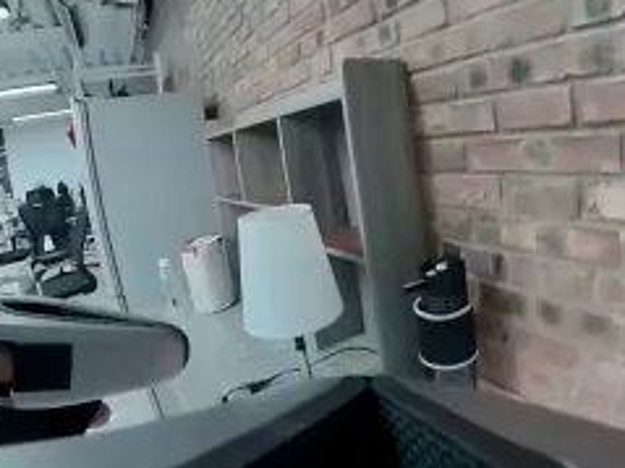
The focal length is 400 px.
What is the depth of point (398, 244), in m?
0.665
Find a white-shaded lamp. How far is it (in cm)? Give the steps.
Location: (291, 296)
Edge pixels: (244, 294), (335, 287)
Size in the image = sqrt((335 - 244)^2 + (294 - 287)^2) = 91 px
Physical size: about 13.4 cm
Depth = focal length * physical size / size in the image = 400 * 13.4 / 91 = 58.9 cm
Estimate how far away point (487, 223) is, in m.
0.589
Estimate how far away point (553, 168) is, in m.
0.481
